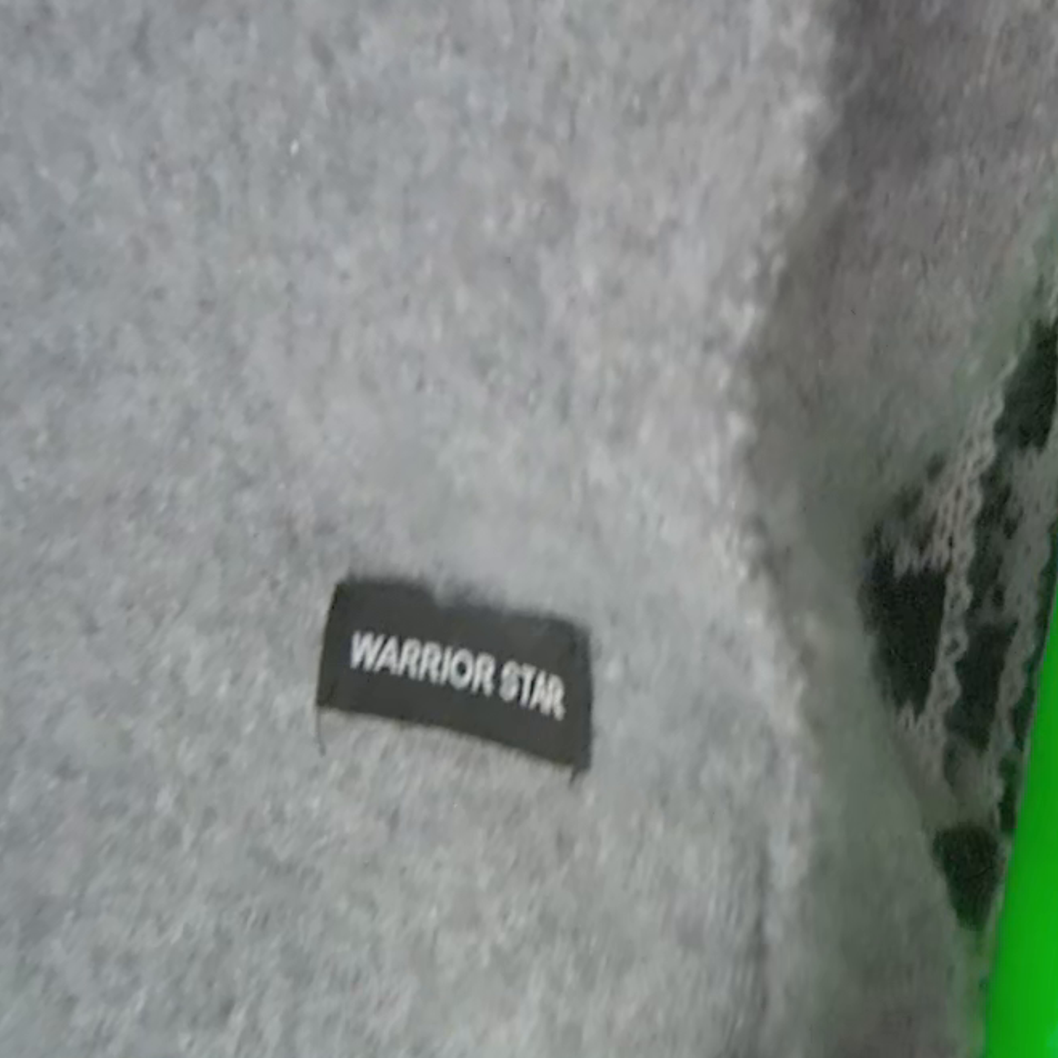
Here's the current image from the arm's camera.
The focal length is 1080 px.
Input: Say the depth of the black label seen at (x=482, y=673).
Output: Approx. 142 mm.
